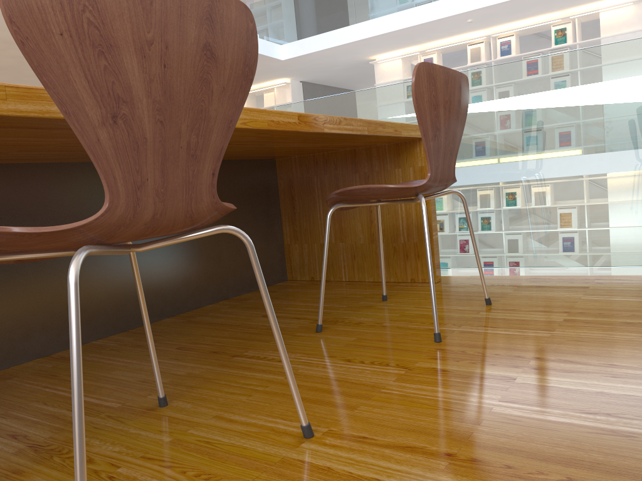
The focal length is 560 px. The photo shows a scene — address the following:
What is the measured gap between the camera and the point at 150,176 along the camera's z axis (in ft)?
2.32

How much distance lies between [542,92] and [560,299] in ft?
2.53

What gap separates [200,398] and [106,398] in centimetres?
22

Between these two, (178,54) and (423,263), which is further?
(423,263)

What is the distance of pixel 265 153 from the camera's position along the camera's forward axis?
2087 millimetres

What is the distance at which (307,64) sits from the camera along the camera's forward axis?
868cm

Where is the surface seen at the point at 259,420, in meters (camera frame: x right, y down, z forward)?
(-0.11, 0.33, 1.01)

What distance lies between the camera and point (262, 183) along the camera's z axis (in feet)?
7.95

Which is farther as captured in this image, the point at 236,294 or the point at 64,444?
the point at 236,294

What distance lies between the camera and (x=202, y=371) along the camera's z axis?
1330mm

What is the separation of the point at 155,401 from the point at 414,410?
54 cm

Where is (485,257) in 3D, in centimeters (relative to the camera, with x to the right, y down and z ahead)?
(64, 6, 217)

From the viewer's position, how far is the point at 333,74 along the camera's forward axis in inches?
378

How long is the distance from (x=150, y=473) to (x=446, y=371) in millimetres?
618

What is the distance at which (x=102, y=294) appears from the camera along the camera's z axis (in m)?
1.76

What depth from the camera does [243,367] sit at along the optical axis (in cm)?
133

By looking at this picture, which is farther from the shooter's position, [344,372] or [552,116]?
[552,116]

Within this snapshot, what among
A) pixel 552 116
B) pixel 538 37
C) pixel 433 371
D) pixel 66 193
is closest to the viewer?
pixel 433 371

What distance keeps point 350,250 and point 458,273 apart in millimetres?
5226

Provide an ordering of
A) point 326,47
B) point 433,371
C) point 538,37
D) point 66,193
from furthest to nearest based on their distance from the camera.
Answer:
point 538,37 → point 326,47 → point 66,193 → point 433,371

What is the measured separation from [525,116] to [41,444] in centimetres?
182

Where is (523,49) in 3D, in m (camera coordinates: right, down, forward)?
(3.46, -3.28, 9.51)

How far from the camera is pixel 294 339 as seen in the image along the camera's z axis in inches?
60.5
